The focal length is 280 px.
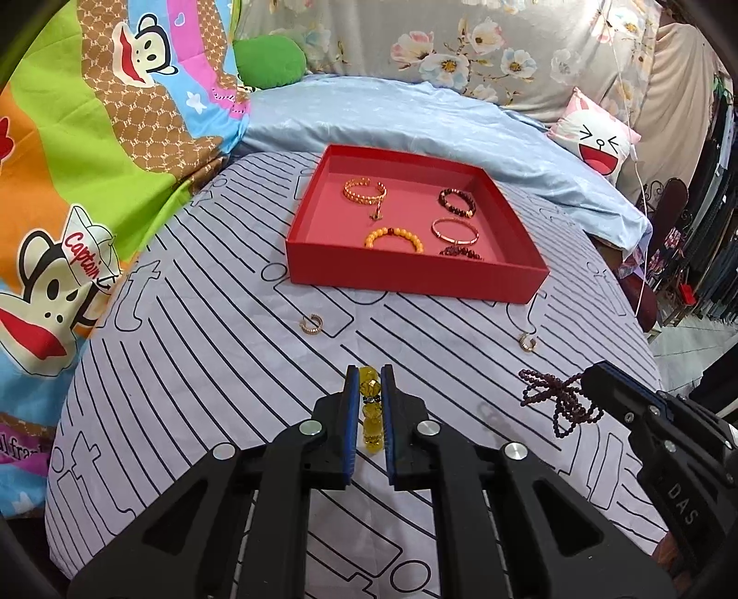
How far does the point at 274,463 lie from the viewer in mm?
63

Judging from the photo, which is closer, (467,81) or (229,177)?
(229,177)

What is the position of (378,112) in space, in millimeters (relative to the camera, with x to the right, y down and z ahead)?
(23, -467, 597)

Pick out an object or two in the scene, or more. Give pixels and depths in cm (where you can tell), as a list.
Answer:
- yellow bead bracelet [370,406]
- red tray [415,272]: 23.6 cm

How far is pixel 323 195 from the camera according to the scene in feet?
1.166

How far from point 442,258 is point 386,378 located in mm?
142

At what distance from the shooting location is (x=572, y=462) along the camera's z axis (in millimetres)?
161

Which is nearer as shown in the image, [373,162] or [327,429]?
[327,429]

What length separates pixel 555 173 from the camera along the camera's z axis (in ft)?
1.741

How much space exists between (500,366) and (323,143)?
0.507m

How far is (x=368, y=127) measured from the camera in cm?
49.4

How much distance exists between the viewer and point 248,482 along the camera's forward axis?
0.063m

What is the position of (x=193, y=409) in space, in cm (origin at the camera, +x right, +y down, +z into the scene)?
(-12.9, 8.0, 16.7)

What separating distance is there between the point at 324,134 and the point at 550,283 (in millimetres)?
479

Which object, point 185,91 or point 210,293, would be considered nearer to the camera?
point 210,293

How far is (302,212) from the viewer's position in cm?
25.8

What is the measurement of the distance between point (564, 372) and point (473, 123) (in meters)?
0.781

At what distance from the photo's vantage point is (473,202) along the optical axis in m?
0.381
